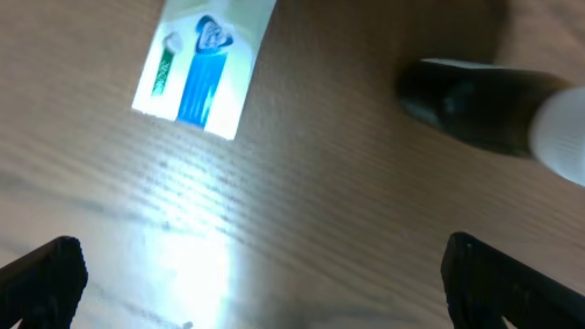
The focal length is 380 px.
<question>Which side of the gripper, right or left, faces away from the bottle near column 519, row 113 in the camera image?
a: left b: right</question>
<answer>a</answer>
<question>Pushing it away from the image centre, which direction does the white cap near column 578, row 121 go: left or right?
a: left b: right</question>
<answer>b</answer>
